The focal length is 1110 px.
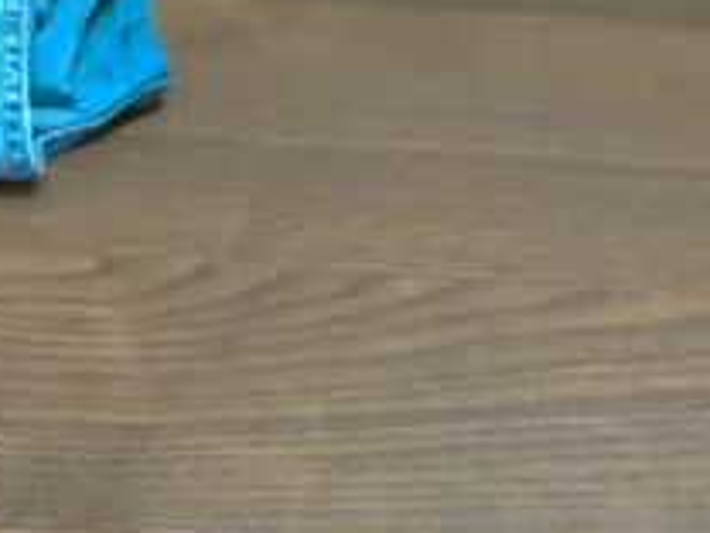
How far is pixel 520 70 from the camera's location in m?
0.546

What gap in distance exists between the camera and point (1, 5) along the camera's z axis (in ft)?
1.449

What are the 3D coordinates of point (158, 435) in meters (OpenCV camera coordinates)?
(-0.057, 0.049, 0.335)

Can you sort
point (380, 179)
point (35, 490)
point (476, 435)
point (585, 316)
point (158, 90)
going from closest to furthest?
point (35, 490), point (476, 435), point (585, 316), point (380, 179), point (158, 90)

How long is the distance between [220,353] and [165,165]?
11.6cm

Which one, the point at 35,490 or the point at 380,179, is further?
the point at 380,179

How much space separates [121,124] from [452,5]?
21.7 centimetres

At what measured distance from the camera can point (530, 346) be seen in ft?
1.240

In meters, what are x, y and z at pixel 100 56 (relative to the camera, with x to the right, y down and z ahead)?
(-0.114, -0.095, 0.495)

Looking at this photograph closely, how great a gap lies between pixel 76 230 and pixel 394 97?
170mm

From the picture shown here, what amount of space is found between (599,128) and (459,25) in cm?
11.8

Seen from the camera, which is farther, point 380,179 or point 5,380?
point 380,179

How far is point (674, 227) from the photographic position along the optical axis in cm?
44.2

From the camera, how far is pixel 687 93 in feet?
1.767

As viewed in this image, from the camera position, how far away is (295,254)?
412 millimetres

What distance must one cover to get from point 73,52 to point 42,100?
34 millimetres

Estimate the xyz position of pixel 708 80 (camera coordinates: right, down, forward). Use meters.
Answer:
(0.179, -0.095, 0.551)

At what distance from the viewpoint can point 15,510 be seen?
12.16 inches

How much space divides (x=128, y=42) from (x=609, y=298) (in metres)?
0.258

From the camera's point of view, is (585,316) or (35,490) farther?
(585,316)

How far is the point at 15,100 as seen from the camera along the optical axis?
0.416 metres

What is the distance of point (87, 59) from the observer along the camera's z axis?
0.486m

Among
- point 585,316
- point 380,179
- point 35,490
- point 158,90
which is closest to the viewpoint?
point 35,490
